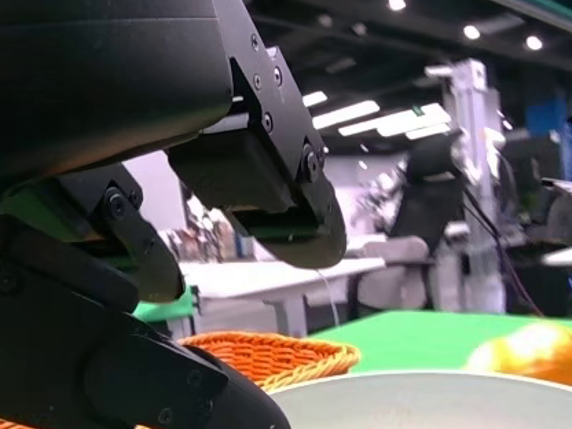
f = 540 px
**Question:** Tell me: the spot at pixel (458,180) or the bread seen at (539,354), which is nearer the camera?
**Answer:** bread seen at (539,354)

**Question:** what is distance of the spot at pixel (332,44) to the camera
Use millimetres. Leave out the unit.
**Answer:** 5483

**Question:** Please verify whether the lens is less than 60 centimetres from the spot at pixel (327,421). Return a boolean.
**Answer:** true

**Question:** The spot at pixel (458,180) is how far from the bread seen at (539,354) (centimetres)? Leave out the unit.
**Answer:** 198.7

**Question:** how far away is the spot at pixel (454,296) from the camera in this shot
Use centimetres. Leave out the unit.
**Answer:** 293.2

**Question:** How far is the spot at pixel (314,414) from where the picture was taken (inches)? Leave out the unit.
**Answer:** 11.1

